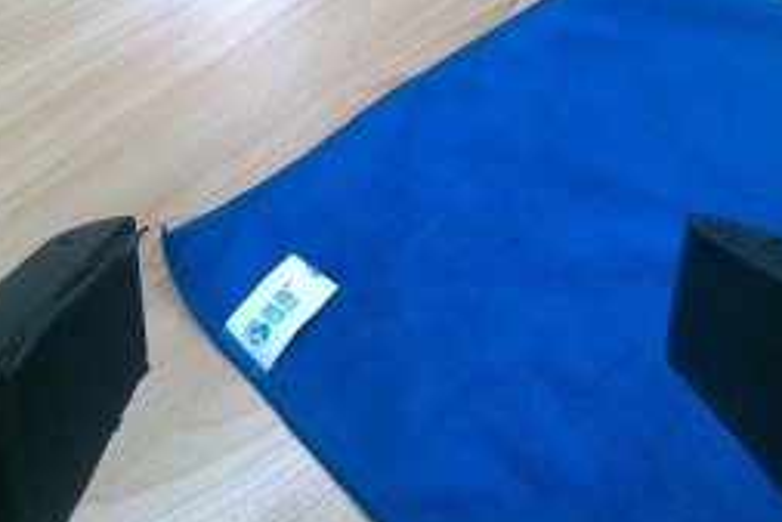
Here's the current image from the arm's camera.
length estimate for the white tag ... 0.04 metres
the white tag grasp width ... 0.02 metres
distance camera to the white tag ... 0.22 metres
